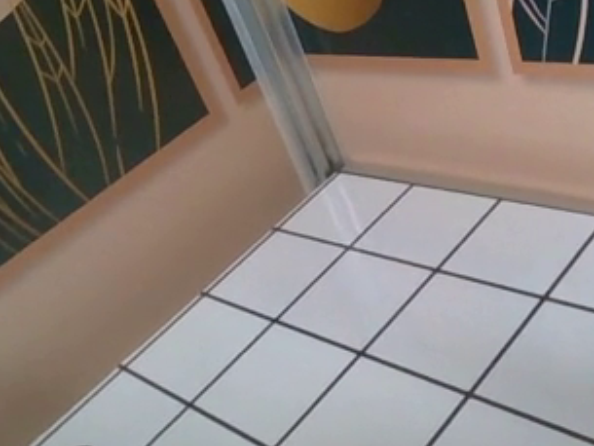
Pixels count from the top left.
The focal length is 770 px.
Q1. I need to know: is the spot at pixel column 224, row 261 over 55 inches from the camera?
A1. no

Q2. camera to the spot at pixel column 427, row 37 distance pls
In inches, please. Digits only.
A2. 26.4

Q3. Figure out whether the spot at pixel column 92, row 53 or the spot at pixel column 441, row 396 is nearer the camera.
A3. spot at pixel column 441, row 396

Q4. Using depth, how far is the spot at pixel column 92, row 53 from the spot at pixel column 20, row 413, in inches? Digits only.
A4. 12.7

